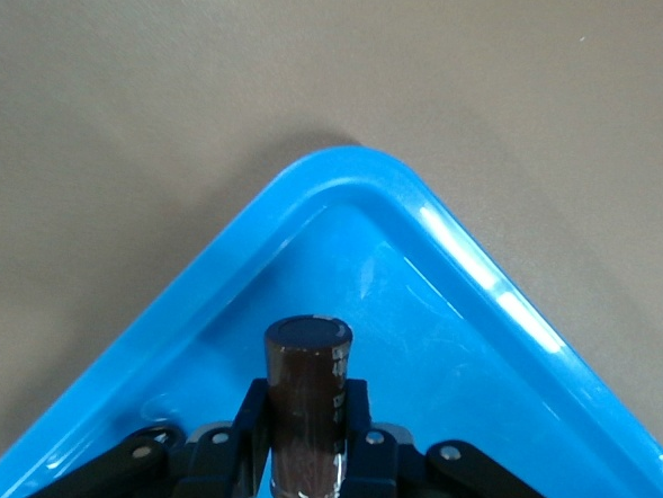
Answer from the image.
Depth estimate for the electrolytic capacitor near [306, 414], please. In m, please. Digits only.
0.143
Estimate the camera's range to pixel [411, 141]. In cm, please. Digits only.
18.6
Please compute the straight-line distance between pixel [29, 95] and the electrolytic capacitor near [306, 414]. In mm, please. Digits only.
162
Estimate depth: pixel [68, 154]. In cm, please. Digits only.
17.8
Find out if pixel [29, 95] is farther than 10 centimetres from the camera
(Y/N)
Y
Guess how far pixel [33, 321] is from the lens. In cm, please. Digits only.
19.1
